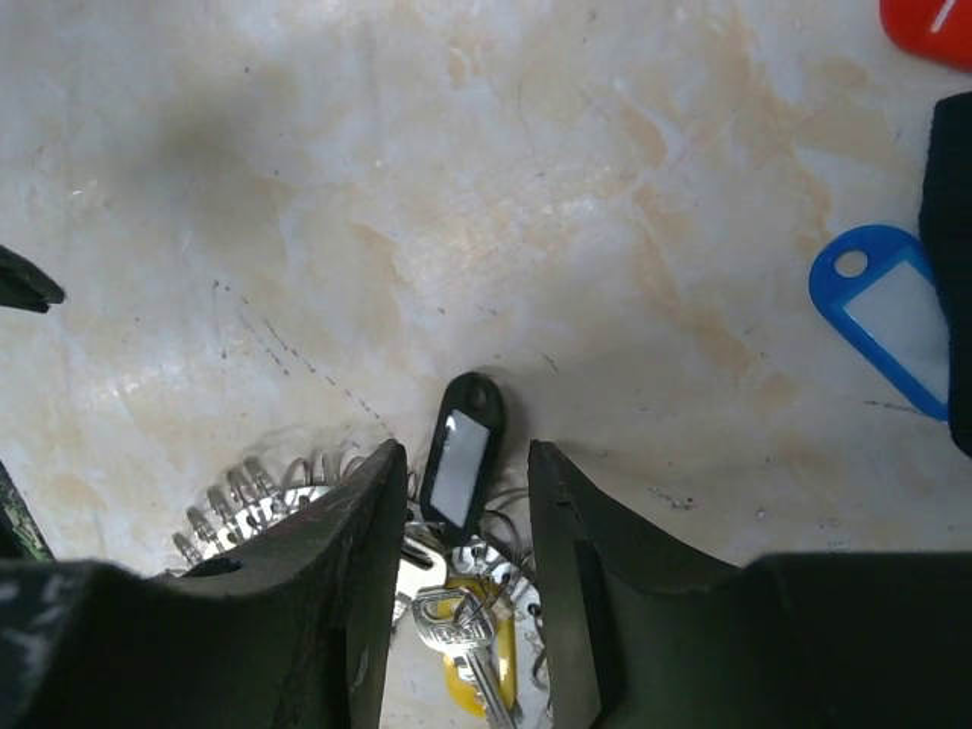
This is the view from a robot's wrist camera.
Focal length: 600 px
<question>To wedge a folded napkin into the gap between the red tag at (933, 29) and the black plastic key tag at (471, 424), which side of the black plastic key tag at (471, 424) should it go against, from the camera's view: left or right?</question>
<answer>Right.</answer>
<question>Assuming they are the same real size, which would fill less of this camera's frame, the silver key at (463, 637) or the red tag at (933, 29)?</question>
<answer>The silver key.</answer>
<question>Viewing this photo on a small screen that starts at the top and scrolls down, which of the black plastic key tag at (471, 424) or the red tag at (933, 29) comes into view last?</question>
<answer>The black plastic key tag.</answer>
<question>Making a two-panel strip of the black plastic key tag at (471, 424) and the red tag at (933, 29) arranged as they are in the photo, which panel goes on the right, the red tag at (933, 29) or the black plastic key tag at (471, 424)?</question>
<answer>The red tag.</answer>
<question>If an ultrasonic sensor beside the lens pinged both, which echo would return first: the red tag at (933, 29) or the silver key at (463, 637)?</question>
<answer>The red tag.</answer>
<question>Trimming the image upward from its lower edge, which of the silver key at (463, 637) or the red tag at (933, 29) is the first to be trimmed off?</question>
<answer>The silver key.</answer>
